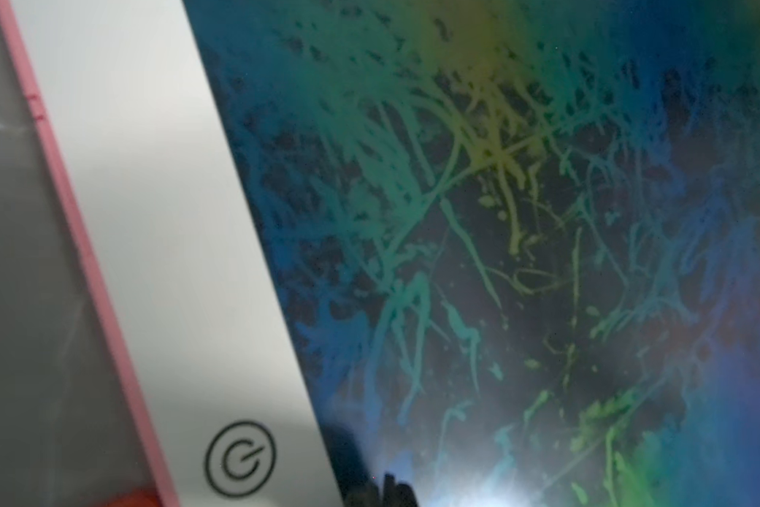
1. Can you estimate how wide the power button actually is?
1.2 centimetres.
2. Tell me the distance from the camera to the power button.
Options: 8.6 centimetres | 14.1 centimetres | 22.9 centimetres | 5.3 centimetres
8.6 centimetres
